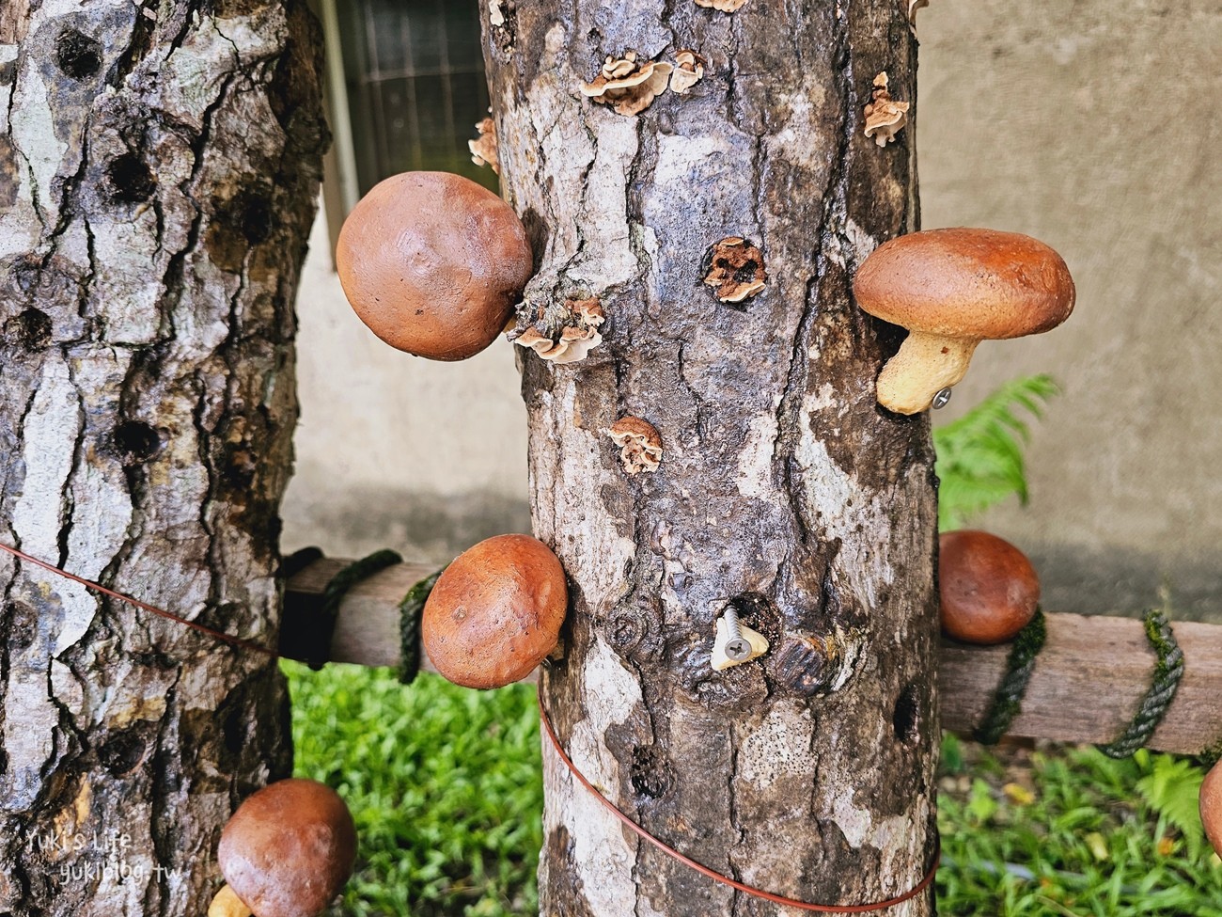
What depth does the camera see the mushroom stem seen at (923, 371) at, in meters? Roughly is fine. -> About 0.47m.
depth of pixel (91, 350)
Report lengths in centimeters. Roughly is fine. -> 58cm from the camera.
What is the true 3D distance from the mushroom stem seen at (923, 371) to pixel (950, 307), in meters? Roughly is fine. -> Best guess: 0.05m.
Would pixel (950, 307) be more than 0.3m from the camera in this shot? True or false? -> True.
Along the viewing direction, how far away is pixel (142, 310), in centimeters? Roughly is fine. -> The depth is 58cm.
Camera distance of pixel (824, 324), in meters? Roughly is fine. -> About 0.48m.
